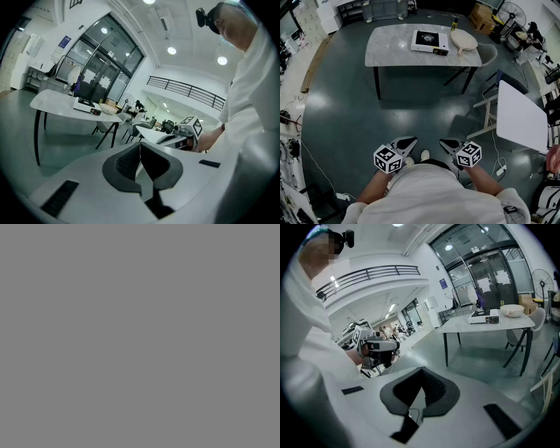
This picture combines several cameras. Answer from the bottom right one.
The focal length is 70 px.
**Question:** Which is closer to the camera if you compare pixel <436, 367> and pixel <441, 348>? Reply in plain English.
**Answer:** Pretty sure it's pixel <436, 367>.

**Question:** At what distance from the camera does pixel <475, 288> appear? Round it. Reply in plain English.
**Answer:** It's 1.8 m away.

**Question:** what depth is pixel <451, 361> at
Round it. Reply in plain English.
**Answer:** Roughly 1.2 m from the viewpoint.

